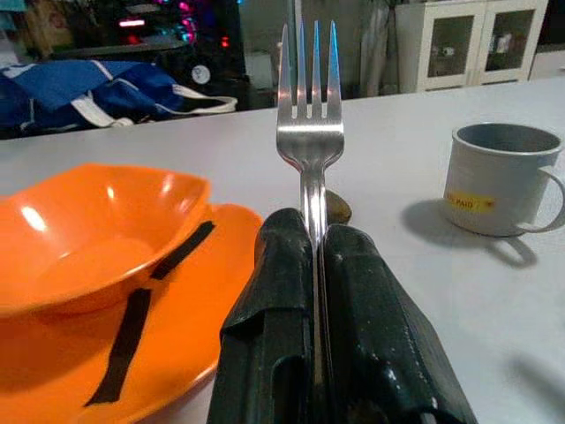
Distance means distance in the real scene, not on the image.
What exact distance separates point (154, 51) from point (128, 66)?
18.4cm

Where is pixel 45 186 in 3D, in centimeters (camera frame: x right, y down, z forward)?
(-21.8, -2.2, 32.4)

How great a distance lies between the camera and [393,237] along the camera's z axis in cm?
32.3

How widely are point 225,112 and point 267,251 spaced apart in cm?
81.4

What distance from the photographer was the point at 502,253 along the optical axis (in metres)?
0.293

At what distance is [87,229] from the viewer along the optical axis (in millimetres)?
322

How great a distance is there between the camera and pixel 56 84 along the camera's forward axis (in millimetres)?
763

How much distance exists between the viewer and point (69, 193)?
328 mm

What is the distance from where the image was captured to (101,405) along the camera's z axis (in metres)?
0.187

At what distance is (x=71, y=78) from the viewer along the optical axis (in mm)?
775

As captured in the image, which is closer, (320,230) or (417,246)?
(320,230)

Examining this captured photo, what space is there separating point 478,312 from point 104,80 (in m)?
0.850

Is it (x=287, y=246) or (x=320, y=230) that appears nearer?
(x=287, y=246)

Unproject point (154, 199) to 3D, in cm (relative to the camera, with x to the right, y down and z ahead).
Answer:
(-11.9, -1.1, 32.4)

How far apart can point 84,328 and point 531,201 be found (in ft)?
1.143

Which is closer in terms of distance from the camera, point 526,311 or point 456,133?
point 526,311

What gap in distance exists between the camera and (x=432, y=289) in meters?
0.263

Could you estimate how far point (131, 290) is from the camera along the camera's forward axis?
0.866 ft

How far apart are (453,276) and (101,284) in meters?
0.242

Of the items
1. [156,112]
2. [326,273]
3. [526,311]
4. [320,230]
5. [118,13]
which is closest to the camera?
[326,273]

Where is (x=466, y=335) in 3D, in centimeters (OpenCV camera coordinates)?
(11.3, 7.8, 22.5)

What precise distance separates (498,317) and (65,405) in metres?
0.262

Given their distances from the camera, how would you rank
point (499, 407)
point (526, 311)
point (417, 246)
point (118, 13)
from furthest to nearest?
1. point (118, 13)
2. point (417, 246)
3. point (526, 311)
4. point (499, 407)
